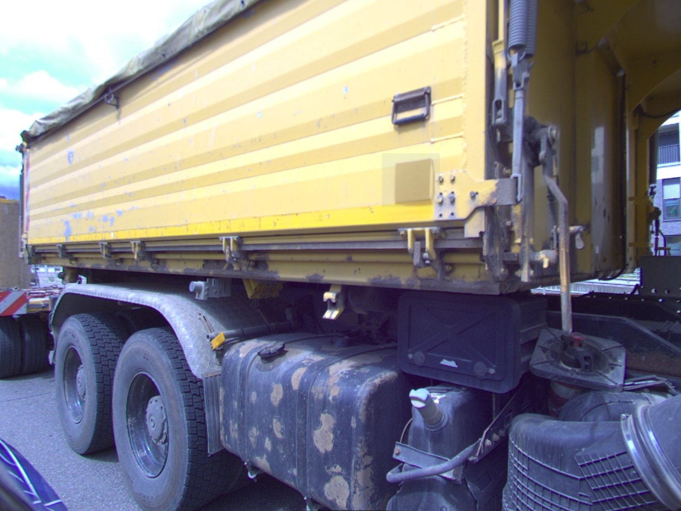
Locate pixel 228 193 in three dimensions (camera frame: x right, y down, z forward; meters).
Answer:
(-0.52, -0.28, 2.00)

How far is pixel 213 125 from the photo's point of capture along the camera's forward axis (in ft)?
5.33

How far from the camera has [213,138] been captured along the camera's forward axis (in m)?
1.65

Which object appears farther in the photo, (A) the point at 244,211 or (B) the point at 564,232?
(A) the point at 244,211

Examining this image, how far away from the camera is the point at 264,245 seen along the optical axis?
1.60 metres

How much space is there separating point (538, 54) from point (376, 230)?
0.67 m

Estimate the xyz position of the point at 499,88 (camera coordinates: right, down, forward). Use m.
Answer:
(0.40, -0.41, 1.07)

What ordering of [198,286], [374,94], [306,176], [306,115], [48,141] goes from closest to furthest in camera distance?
[374,94] < [306,115] < [306,176] < [198,286] < [48,141]

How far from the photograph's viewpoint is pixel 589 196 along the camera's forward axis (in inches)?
46.8

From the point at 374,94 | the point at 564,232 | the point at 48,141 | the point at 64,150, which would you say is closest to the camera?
the point at 564,232

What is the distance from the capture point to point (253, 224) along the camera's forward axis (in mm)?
1953

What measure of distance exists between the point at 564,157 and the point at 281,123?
3.22 feet

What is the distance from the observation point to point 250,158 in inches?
77.5

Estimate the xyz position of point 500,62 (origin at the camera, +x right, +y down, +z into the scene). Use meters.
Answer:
(0.40, -0.47, 1.05)

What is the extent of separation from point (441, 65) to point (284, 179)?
93cm

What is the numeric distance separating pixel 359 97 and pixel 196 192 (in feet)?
2.56

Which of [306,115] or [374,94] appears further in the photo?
[306,115]

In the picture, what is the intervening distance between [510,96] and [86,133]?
118 inches

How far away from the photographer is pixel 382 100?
1363 millimetres

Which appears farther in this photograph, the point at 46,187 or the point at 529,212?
the point at 46,187

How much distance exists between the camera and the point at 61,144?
3.38 meters

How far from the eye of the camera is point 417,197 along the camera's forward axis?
1.61 meters

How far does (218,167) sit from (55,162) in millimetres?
2613
